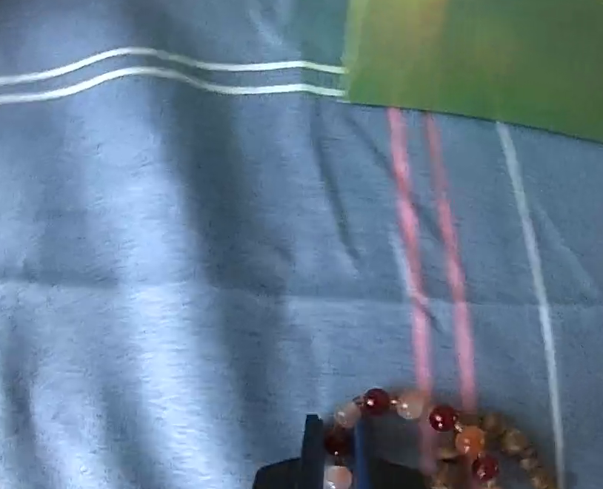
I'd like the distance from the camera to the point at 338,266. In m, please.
0.144
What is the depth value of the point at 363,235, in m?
0.148
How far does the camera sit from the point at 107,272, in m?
0.142
